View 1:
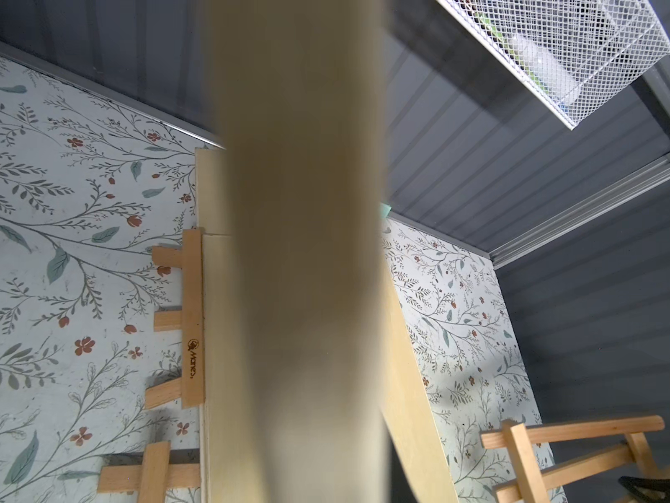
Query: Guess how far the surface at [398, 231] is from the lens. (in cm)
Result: 64.1 centimetres
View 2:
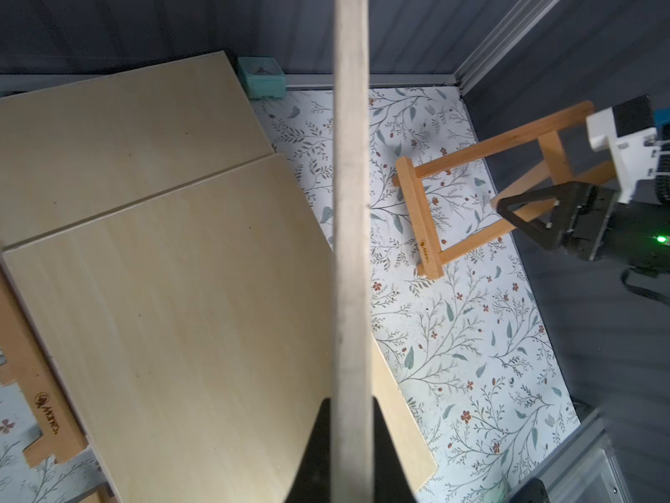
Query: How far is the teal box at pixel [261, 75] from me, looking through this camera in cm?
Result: 41.9 centimetres
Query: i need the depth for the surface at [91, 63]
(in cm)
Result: 37.9 centimetres
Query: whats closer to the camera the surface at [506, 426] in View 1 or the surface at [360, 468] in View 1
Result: the surface at [360, 468] in View 1
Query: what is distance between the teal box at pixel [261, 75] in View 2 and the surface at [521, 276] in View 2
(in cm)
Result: 58.0 centimetres
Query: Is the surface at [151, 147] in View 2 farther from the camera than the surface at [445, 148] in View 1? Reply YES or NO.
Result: NO
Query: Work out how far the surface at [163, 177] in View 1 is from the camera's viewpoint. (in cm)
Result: 42.7 centimetres
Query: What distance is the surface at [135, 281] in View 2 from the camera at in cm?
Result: 30.5 centimetres
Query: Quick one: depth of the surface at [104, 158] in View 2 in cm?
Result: 32.1 centimetres
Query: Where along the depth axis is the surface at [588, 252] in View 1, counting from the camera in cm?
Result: 64.3 centimetres
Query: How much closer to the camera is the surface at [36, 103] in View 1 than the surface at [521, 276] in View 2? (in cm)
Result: 16.7 centimetres
